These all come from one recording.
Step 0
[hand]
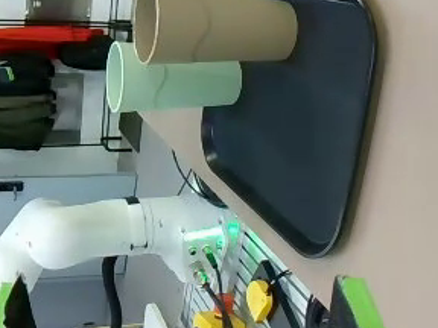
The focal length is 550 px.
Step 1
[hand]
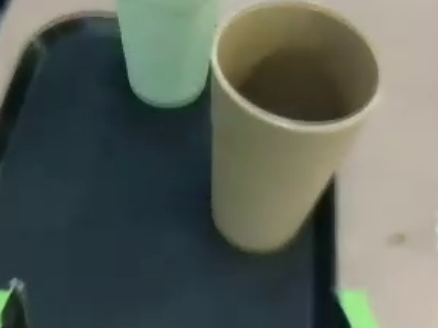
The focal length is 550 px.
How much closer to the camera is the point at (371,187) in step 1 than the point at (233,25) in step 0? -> 109 mm
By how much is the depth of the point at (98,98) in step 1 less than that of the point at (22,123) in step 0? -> 3461 mm
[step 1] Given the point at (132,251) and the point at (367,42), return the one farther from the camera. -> the point at (132,251)
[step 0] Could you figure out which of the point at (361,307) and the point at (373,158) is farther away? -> the point at (373,158)
